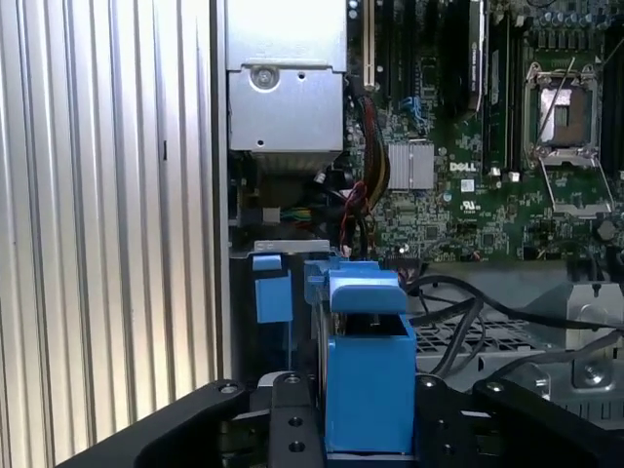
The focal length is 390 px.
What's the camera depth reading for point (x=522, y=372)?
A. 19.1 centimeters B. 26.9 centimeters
B
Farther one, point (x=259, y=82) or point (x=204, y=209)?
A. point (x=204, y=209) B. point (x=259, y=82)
A
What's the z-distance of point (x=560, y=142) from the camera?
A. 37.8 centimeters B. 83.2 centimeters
A
